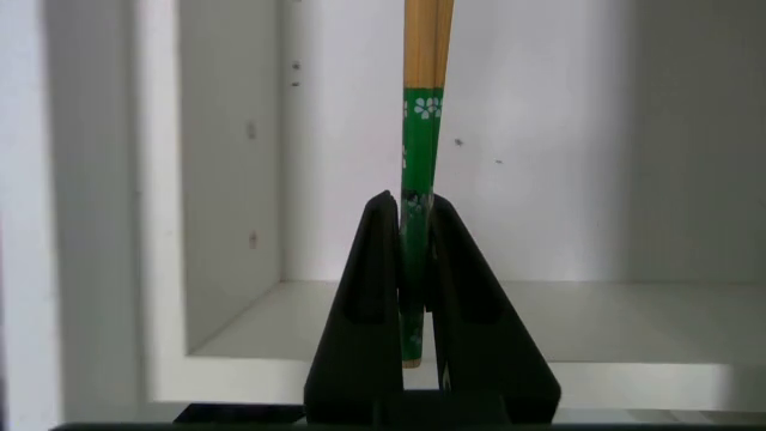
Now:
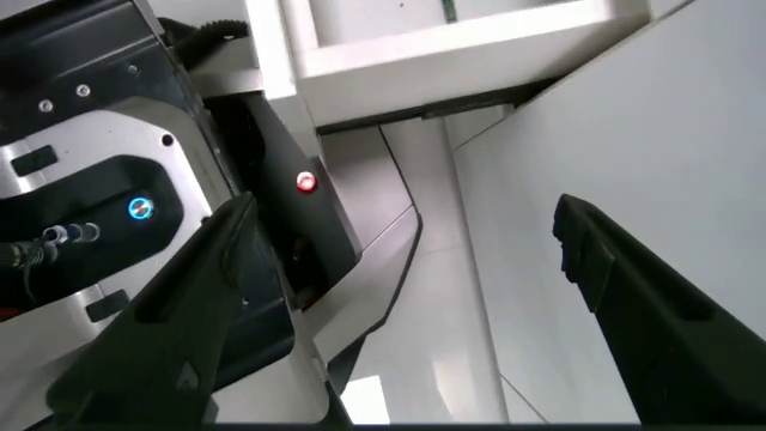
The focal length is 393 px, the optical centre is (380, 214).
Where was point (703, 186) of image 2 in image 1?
out of view
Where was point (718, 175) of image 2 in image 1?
out of view
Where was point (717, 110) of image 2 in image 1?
out of view
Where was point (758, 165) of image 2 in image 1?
out of view
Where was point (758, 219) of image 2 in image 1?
out of view
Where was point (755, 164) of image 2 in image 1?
out of view
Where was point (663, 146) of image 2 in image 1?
out of view
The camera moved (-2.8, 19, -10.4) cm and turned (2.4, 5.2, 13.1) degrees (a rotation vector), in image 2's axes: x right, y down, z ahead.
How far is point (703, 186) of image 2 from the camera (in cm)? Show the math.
Same point in image 1: out of view, so can't triangulate
Estimated depth ≈ 20.6 cm
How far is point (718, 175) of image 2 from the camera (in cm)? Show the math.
Same point in image 1: out of view, so can't triangulate
Estimated depth ≈ 19.5 cm
